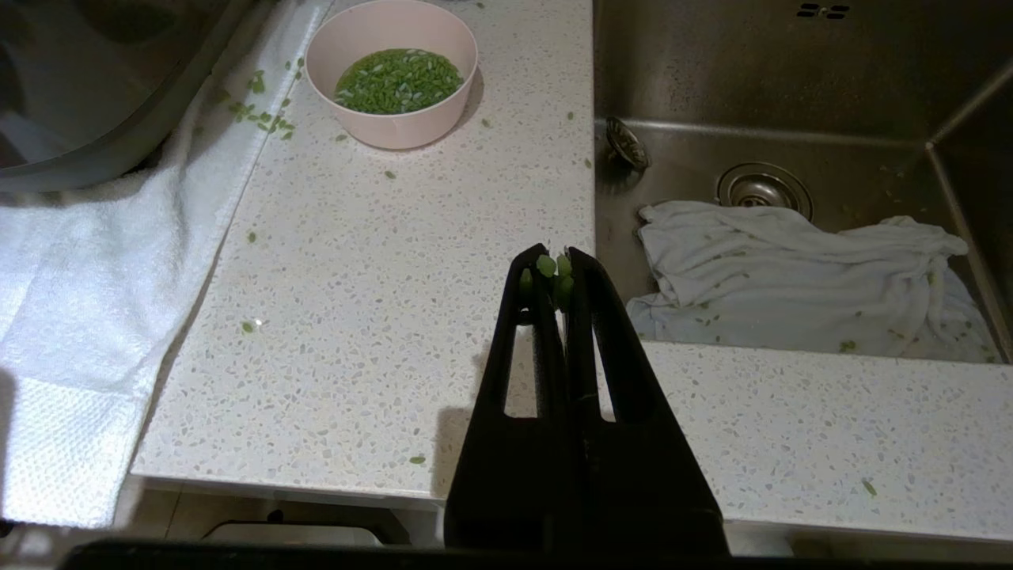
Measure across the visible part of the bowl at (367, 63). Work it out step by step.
True size: about 12.2 cm
Edges: (310, 46), (467, 95)
Size in pixels = sqrt((467 - 310)^2 + (95 - 46)^2) = 164 px
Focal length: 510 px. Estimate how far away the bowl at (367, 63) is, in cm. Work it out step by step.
Depth = focal length * true size / size in pixels = 510 * 12.2 / 164 = 37.9 cm
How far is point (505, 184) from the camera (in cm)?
36.9
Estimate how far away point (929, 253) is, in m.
0.604
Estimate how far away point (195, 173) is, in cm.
37.3
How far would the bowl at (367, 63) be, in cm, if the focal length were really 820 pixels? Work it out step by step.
Depth = focal length * true size / size in pixels = 820 * 12.2 / 164 = 61.0 cm
